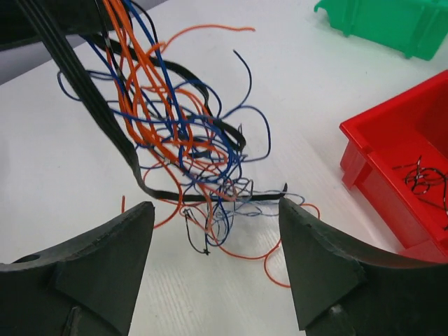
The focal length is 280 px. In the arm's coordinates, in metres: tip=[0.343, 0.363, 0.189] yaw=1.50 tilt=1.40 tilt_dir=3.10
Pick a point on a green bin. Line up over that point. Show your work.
Green bin: pixel (409, 26)
Going straight down, the gripper lands at: (248, 265)
Offset right in the picture ≈ 0.217 m
Offset up in the picture ≈ 0.258 m
Picture right, in the arm's axes = (cos(yaw), sin(yaw)) = (cos(1.50), sin(1.50)) = (0.071, 0.997)
Picture up, in the arm's axes = (-sin(yaw), cos(yaw)) = (-0.997, 0.071)
Move = offset right × picture right + offset up × picture up = 0.217 × (0.071, 0.997) + 0.258 × (-0.997, 0.071) = (-0.242, 0.235) m
New position = tip + move = (0.343, 0.363) + (-0.242, 0.235) = (0.101, 0.598) m
Length of the move = √((-0.242)² + 0.235²) = 0.337 m
Already lined up (within 0.02 m)? 0.337 ≥ 0.02, so no
